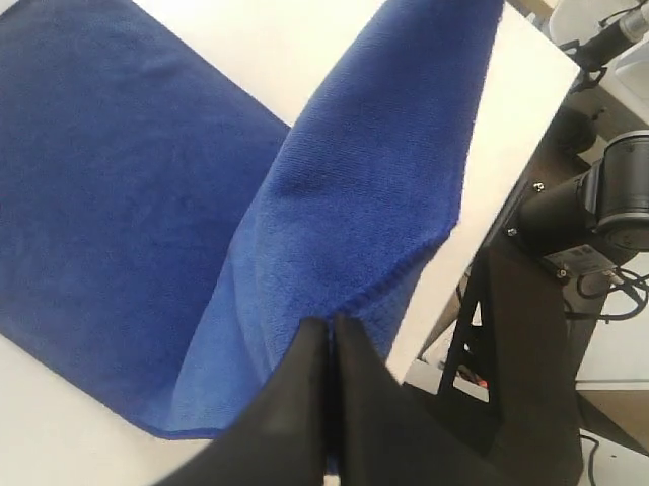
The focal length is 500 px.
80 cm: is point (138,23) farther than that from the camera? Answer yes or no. no
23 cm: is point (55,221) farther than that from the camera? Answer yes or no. yes
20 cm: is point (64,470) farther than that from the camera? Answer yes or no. yes
